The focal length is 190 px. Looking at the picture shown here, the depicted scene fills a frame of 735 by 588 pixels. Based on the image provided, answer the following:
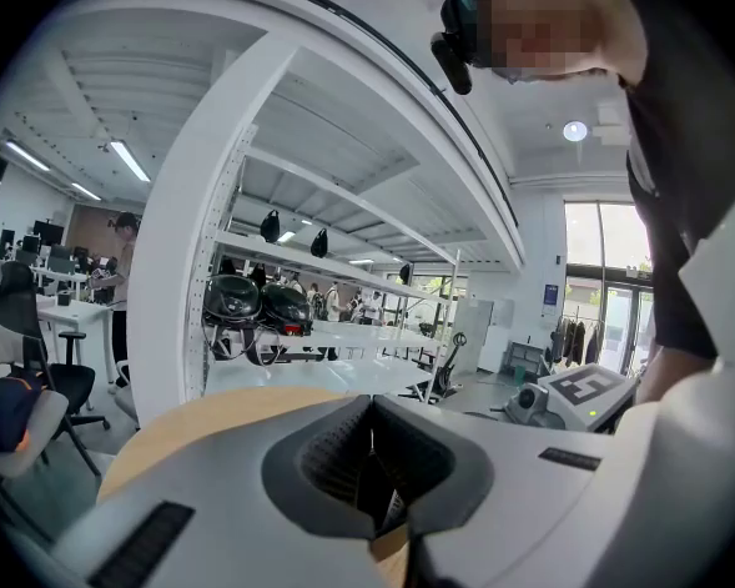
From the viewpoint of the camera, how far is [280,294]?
39.79 inches

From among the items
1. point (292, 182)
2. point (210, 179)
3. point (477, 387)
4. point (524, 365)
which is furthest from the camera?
point (524, 365)

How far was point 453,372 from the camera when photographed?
3.559 m

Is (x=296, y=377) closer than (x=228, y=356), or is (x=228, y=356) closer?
(x=228, y=356)

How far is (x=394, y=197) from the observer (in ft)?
8.583

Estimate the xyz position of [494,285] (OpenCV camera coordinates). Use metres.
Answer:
(3.019, -0.225, 3.987)

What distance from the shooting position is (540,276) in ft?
10.702

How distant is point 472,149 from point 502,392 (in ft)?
10.780

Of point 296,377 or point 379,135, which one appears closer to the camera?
point 296,377

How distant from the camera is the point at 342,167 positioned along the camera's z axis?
212.2cm

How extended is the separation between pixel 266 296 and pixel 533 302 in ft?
15.662

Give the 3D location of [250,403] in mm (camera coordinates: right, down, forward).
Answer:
(-251, 234, 328)

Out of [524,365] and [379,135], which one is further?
[524,365]

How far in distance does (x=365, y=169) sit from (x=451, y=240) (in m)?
2.029

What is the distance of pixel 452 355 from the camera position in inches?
83.95

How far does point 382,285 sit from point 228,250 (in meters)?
1.038

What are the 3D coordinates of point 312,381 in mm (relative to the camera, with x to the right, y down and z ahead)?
(-403, 640, 1272)

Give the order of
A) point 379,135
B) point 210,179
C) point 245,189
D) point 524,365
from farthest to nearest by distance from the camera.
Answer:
1. point 524,365
2. point 379,135
3. point 245,189
4. point 210,179

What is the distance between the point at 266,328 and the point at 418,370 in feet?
5.376

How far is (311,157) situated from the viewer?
6.486 feet

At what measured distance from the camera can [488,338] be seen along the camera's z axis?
12.174ft

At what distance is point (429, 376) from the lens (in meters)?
1.779

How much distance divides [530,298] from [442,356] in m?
2.474
